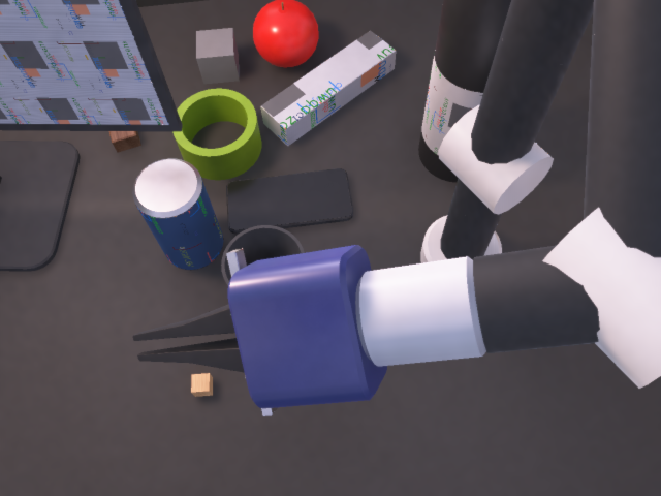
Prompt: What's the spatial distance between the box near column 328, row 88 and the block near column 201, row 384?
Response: Roughly 374 mm.

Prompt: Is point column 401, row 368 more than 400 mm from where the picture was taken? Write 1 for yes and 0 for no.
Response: 1

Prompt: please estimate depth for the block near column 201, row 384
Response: Somewhere near 610 mm.

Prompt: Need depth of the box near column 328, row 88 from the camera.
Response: 752 mm from the camera.

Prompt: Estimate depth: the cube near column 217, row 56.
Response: 764 mm.

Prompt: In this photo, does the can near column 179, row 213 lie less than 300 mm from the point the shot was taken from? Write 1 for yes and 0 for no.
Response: 0

